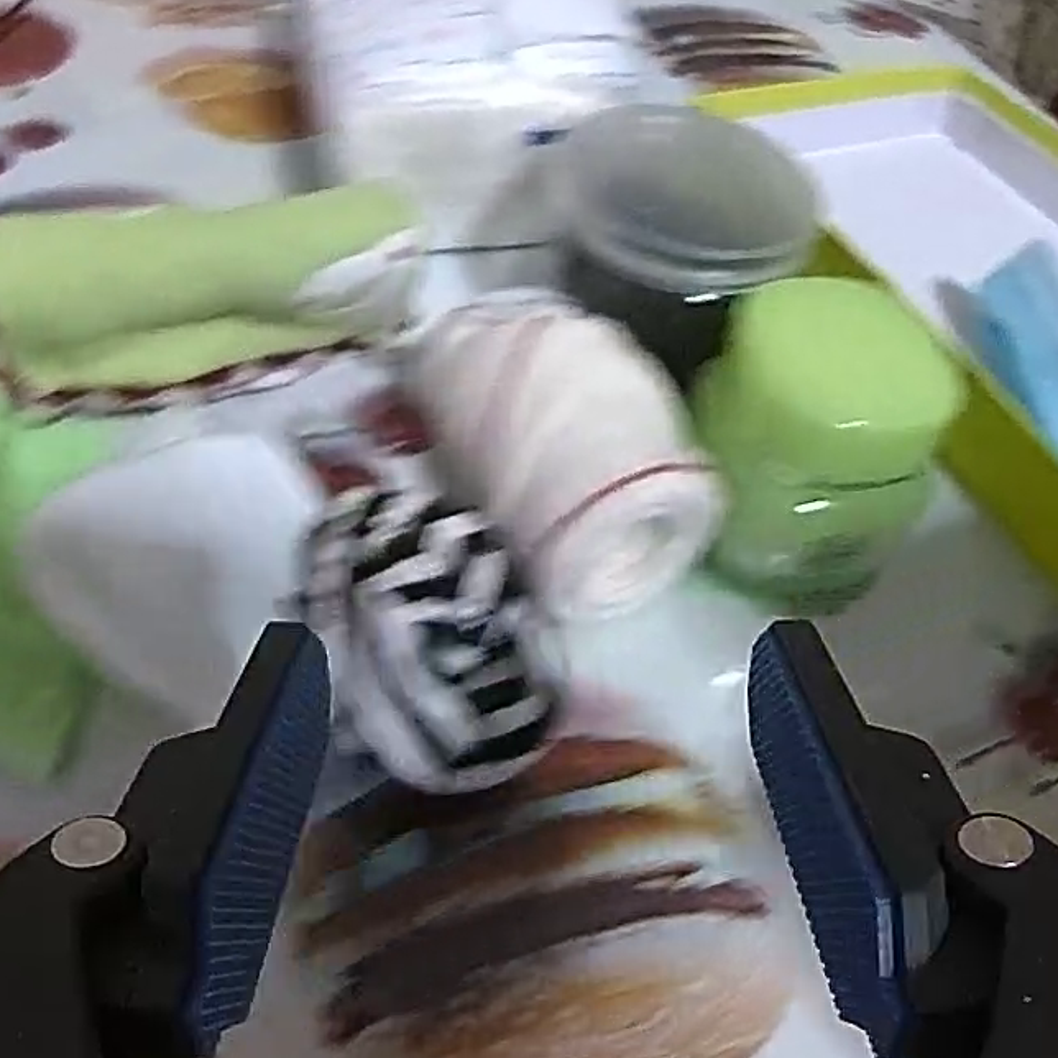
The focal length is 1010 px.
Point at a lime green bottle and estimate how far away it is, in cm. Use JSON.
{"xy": [823, 404], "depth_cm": 19.5}
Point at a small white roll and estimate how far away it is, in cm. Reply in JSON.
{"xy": [557, 427], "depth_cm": 20.4}
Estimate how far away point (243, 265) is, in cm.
22.3
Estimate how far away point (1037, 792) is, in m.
0.199
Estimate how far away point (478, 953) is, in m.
0.167
